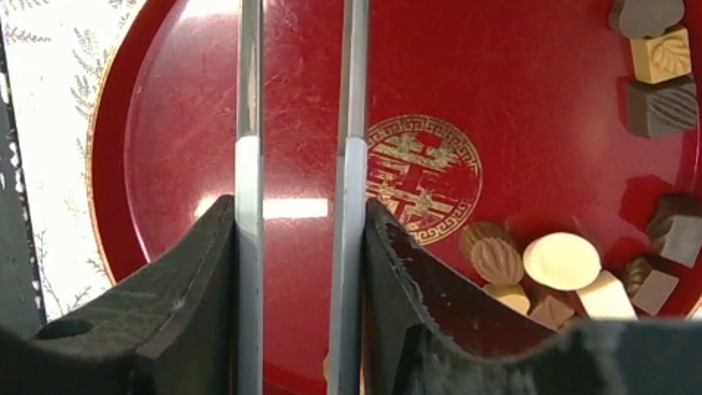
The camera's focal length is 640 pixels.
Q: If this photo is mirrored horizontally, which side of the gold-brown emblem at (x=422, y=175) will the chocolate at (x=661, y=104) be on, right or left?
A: left
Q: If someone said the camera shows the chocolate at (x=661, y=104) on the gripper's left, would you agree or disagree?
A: disagree
